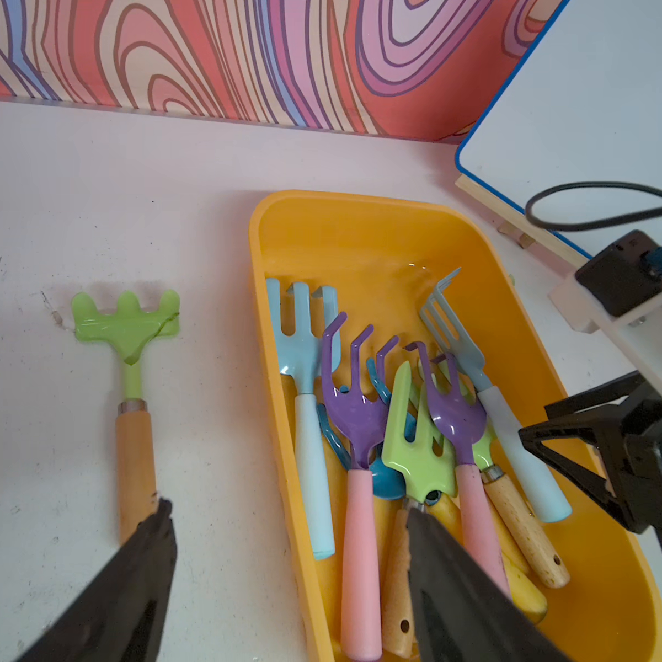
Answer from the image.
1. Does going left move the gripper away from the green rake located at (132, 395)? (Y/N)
N
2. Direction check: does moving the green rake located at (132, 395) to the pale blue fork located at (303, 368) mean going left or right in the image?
right
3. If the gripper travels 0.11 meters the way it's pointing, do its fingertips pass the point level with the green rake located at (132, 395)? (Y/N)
N
